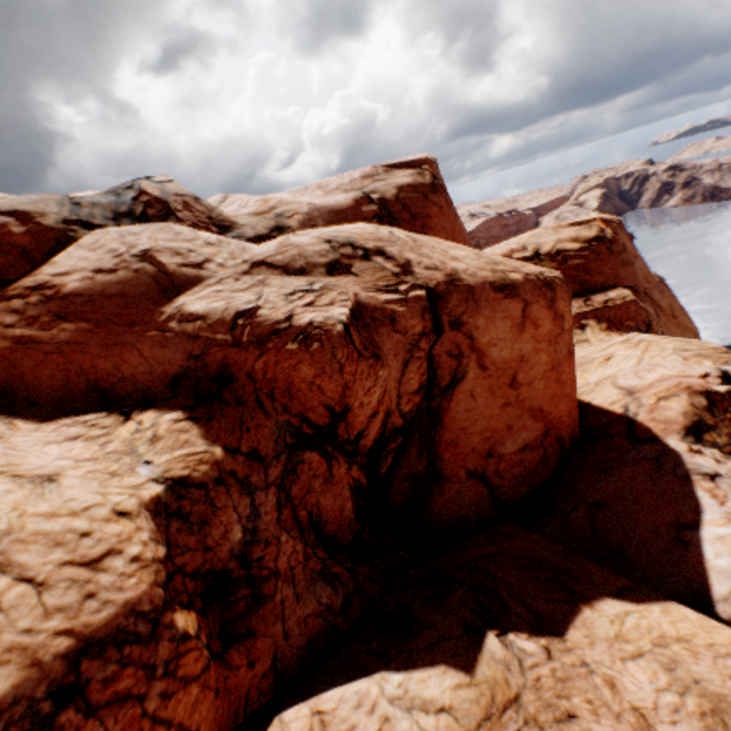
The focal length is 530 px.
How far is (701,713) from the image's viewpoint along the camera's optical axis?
12410mm

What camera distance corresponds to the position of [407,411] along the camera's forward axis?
18.1 meters

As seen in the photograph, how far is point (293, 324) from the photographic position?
16.4 meters

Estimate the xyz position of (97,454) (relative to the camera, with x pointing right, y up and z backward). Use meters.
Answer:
(-6.75, -2.19, -13.42)

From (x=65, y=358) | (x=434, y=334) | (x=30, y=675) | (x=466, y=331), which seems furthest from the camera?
(x=466, y=331)

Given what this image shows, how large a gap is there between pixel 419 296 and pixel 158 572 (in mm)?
11976

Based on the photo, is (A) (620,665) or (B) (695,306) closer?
(A) (620,665)

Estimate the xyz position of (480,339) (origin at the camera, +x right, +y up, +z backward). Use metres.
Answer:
(4.41, 1.05, -20.46)

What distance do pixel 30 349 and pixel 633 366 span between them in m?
24.7

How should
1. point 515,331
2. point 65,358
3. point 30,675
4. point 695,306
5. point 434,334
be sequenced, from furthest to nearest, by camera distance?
point 695,306
point 515,331
point 434,334
point 65,358
point 30,675

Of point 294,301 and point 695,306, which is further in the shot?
point 695,306

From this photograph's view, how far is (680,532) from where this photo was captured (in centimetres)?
1833

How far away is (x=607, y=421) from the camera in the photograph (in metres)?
23.9

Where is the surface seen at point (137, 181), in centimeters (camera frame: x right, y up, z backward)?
(-1012, 817, -2281)

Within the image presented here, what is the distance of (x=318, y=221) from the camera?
2452 cm

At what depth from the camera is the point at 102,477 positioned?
488 inches

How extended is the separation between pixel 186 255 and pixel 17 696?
14142 mm

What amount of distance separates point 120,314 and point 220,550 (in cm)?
841

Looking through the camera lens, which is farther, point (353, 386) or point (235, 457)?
point (353, 386)

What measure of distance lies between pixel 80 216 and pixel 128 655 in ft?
54.8

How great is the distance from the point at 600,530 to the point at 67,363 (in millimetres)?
19255

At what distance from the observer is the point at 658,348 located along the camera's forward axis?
85.6 feet

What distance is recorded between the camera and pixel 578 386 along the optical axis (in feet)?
88.9
